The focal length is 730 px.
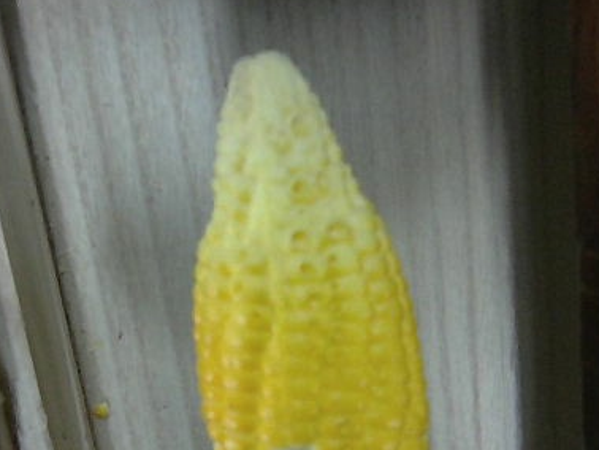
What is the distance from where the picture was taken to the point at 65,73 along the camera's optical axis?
19.1 centimetres

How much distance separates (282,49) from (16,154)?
0.240 ft

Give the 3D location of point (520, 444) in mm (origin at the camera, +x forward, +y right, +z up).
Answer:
(214, 64, -64)

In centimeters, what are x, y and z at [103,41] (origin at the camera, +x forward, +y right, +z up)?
(19.1, -5.1, 4.7)

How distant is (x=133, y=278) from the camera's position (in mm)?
202

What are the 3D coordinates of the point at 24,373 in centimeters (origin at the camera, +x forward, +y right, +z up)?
(17.7, -6.8, -3.6)

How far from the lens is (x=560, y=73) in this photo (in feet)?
0.568

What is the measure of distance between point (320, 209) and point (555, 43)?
0.318 feet

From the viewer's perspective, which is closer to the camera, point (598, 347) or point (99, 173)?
point (598, 347)

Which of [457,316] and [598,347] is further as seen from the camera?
[457,316]

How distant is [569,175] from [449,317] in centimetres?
6.4

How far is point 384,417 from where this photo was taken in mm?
127

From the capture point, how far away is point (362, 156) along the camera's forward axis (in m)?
0.196

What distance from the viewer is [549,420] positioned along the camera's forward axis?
212mm

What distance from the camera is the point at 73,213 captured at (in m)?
0.197

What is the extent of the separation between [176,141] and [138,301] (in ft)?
0.150

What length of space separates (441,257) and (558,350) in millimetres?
43

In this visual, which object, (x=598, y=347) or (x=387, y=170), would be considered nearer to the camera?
(x=598, y=347)

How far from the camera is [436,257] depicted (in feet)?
0.663

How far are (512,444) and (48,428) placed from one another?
130 millimetres

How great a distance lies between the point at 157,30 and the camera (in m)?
0.191
